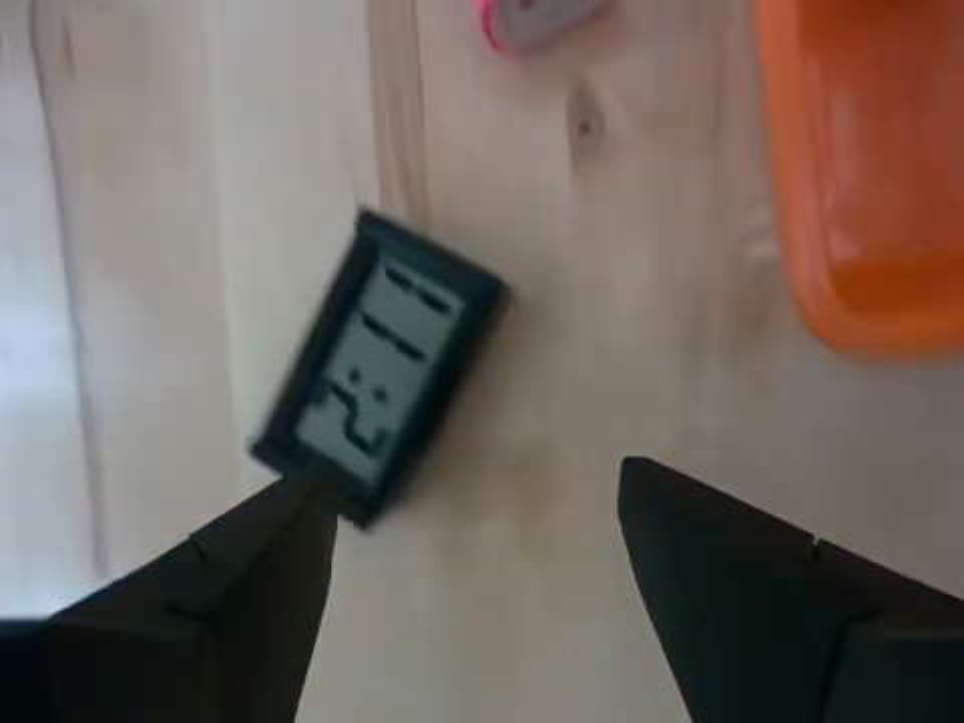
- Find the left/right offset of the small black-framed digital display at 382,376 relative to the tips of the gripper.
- left by 1.9 centimetres
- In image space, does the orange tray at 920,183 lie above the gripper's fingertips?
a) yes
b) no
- a) yes
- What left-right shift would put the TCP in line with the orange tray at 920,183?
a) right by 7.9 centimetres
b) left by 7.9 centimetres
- a) right by 7.9 centimetres
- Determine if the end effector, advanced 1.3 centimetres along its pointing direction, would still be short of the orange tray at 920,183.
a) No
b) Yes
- b) Yes
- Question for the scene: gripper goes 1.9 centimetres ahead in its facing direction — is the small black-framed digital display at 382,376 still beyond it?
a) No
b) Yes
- b) Yes
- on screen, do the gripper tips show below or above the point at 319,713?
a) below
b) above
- b) above
